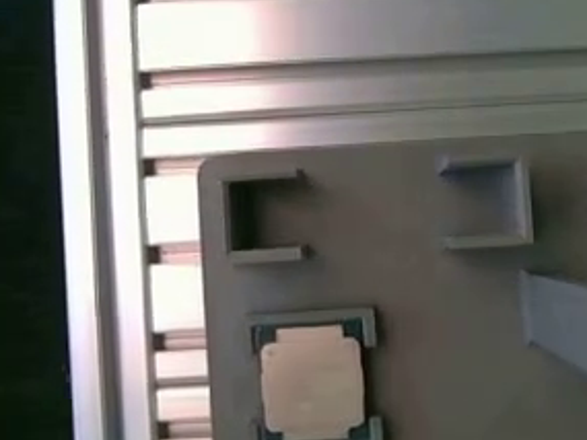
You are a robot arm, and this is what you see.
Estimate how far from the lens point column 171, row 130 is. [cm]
Roughly 38.0 cm.
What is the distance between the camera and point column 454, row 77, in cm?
I'd estimate 37.0 cm.
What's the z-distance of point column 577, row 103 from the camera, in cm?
Around 36.6 cm.
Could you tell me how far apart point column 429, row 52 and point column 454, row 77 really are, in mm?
Estimated: 16 mm.
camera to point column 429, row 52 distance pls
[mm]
370 mm or so.
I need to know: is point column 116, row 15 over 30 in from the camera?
nope
